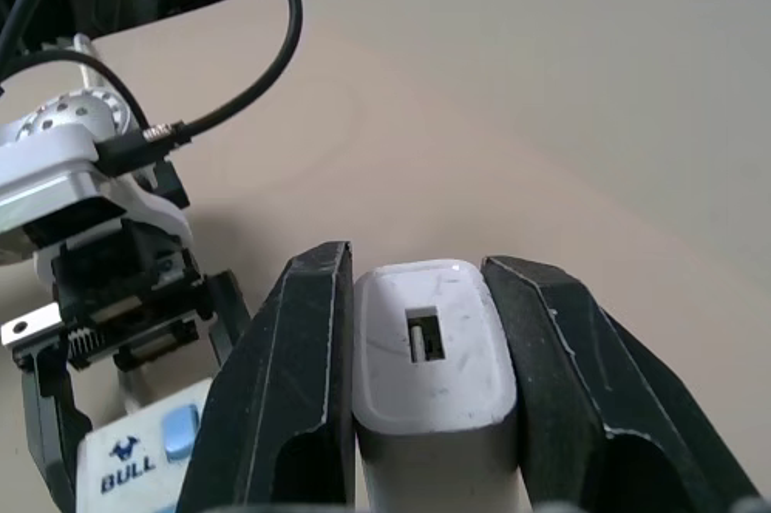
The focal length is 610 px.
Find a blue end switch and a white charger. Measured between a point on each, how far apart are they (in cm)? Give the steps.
Blue end switch: at (180, 425), depth ~ 21.6 cm
White charger: at (433, 373), depth ~ 8.0 cm
Gap across the image ~ 9.5 cm
Depth gap = 21.6 - 8.0 = 13.6 cm
Straight-line distance = sqrt(gap across the image**2 + depth gap**2) = sqrt(9.5**2 + 13.6**2) = 16.6 cm
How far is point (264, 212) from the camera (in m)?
0.372
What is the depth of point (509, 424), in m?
0.075
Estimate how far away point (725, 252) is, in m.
0.305
